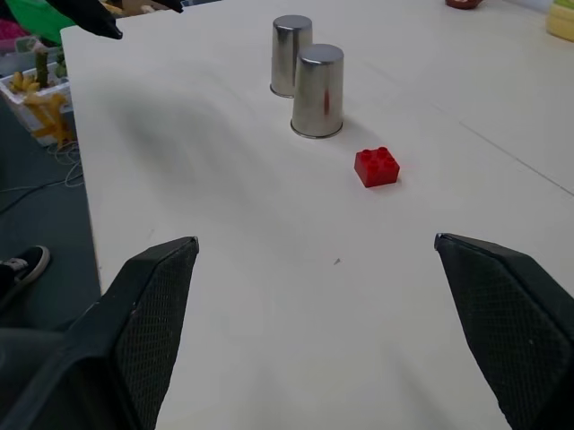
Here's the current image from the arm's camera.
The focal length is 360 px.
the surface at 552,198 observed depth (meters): 0.30
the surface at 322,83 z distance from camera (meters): 0.34
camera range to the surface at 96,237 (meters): 0.29
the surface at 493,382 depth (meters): 0.08
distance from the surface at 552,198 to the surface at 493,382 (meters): 0.30
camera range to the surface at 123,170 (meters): 0.35
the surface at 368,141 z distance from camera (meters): 0.36
